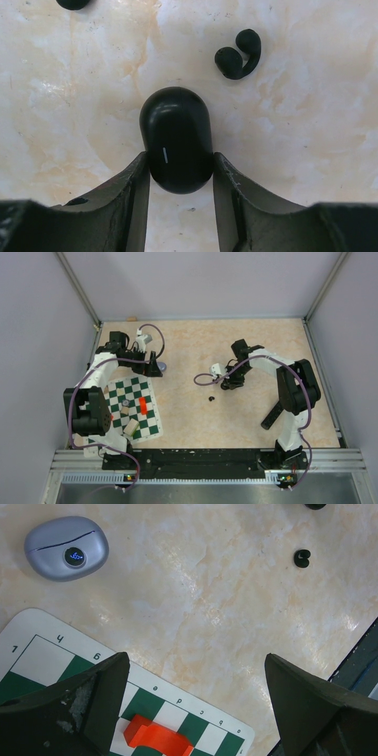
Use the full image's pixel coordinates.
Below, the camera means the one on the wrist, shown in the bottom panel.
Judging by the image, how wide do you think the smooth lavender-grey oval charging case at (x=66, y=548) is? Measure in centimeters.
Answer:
6.2 cm.
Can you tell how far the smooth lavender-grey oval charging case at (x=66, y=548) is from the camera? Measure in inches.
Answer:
7.3 in.
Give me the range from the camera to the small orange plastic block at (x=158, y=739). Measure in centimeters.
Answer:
26.7 cm.
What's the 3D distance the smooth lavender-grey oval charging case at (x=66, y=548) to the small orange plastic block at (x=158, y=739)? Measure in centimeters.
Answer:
21.4 cm.
